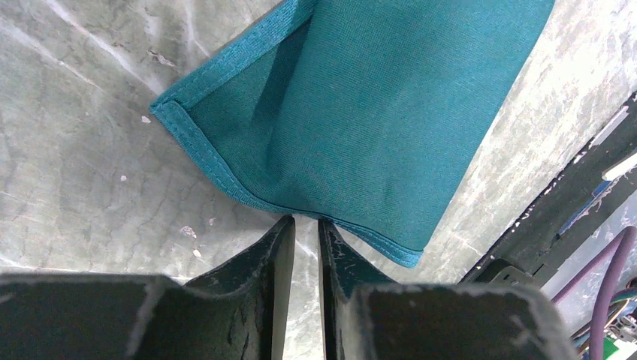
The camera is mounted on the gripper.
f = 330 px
Question: The gripper needs to line up with the cloth at (330, 118); what side-to-side move does that take? A rough figure will do. Answer in a sentence.
Answer: The left/right gap between the gripper fingers and the cloth at (330, 118) measures 1 centimetre right.

Question: the depth at the cloth at (330, 118)? A rough figure will do. Answer in a sentence.
Answer: The distance between the lens and the cloth at (330, 118) is 11 centimetres.

